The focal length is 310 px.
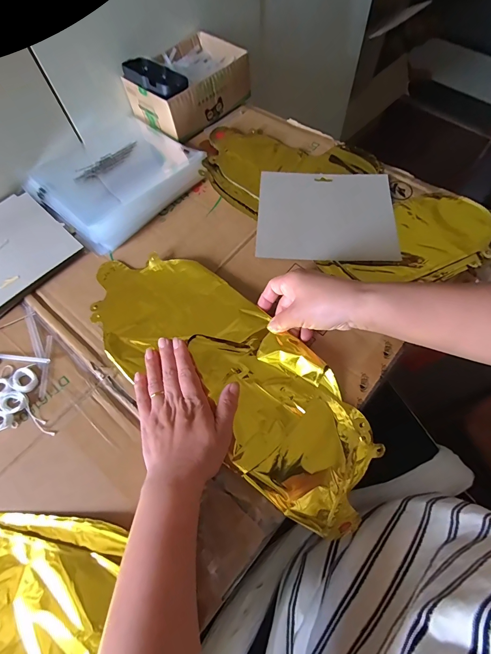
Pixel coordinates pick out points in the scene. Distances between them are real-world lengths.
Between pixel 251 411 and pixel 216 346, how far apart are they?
3.44 inches

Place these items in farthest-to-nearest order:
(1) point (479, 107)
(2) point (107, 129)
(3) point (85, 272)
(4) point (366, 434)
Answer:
(1) point (479, 107) > (2) point (107, 129) > (3) point (85, 272) > (4) point (366, 434)

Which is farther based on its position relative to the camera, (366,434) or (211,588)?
(366,434)

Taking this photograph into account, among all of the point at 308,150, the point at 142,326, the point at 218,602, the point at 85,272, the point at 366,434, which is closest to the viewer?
the point at 218,602

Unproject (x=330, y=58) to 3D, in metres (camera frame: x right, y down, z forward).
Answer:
(0.405, -1.286, 1.505)

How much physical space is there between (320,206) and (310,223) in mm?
35

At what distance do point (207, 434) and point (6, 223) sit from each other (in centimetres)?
45.5

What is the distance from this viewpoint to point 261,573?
42.1 cm

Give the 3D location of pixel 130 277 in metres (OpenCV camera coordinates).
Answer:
(-0.159, -0.069, 0.436)

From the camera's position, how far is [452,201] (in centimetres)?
46.0

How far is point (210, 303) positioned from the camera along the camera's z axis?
402 millimetres

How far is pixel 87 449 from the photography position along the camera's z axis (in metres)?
0.34

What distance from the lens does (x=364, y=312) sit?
0.29 meters

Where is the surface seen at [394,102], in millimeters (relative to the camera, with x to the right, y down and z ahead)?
(789, -1191, 1671)

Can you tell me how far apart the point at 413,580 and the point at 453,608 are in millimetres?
98

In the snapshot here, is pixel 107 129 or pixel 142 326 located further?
pixel 107 129

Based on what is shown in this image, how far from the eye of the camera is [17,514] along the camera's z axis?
0.32 meters

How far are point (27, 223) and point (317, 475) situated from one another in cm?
53.4

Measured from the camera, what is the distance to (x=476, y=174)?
1.62 meters

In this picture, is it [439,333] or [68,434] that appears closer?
[439,333]

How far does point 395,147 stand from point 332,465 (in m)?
2.00

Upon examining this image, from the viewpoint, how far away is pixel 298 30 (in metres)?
1.42

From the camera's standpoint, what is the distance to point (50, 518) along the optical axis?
31.7 cm
